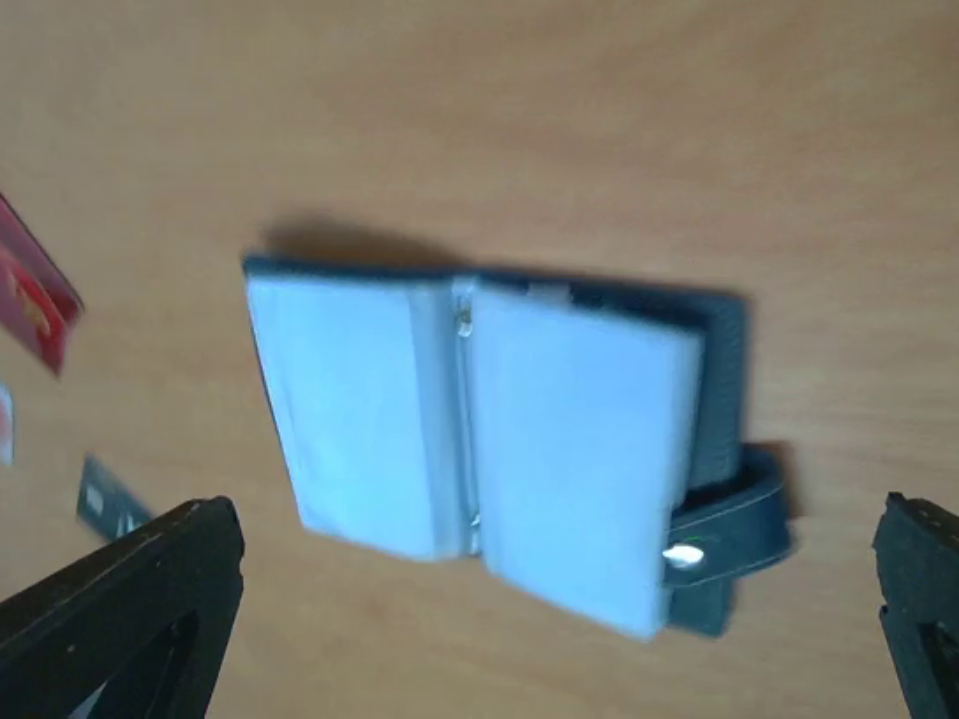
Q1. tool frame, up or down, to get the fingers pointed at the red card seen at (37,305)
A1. The gripper should go down.

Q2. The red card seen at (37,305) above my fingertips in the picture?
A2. Yes.

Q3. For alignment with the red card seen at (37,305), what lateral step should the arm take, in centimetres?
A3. It comes to 23.2 cm left.

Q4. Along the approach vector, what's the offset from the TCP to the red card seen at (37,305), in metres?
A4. Roughly 0.199 m.

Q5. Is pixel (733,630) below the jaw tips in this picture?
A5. Yes.

